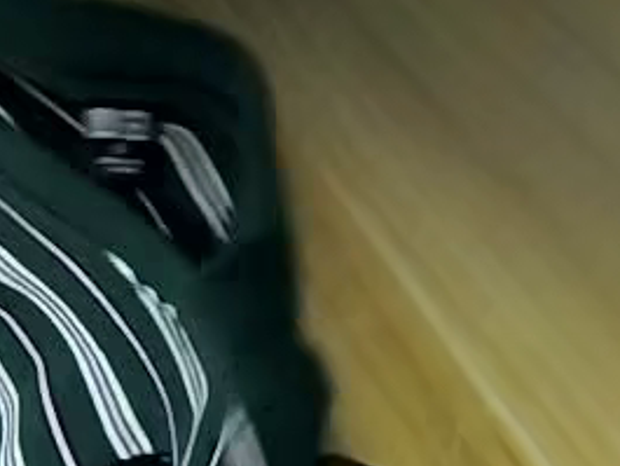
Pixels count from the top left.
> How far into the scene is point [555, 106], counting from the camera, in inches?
6.0 inches.
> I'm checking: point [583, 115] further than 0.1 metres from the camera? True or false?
True.
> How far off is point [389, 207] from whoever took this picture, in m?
0.164 metres.
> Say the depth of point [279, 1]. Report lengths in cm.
17.7 centimetres.
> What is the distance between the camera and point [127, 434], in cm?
16.4 centimetres.
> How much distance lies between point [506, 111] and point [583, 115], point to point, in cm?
1.4 centimetres.
